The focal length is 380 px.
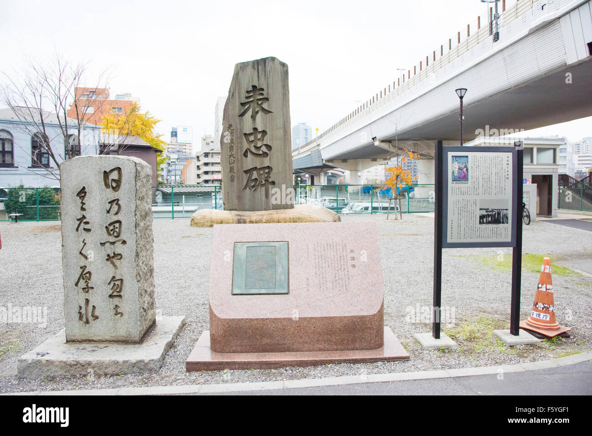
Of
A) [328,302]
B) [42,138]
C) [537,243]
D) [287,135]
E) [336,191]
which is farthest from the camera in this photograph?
[336,191]

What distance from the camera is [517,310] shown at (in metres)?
4.35

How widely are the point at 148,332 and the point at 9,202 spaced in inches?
728

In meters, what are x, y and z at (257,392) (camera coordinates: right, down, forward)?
(-0.33, 1.53, 3.31)

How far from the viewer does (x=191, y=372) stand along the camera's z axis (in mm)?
3707

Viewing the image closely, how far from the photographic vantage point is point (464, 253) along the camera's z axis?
1022 cm

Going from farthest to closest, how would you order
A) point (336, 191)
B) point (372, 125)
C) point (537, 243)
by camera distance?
1. point (372, 125)
2. point (336, 191)
3. point (537, 243)

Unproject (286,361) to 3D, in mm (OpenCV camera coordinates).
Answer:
(-91, 1404, 3701)

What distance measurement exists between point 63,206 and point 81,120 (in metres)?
12.8

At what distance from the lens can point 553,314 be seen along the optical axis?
14.9ft

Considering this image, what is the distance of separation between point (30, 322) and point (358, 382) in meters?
4.61

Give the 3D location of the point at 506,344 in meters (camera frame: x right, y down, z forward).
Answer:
(2.35, 1.41, 4.21)

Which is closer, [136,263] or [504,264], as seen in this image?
[136,263]

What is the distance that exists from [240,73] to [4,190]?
21115mm

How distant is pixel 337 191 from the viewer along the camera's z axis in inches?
809

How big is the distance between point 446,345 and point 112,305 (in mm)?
3623

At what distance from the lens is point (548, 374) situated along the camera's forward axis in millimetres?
3549

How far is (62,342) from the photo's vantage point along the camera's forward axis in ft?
13.1

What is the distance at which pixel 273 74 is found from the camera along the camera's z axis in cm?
804

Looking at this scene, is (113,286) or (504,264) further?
(504,264)

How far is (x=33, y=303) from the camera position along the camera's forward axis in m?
6.05

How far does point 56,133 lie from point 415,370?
27.7 metres

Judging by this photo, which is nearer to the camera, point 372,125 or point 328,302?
point 328,302
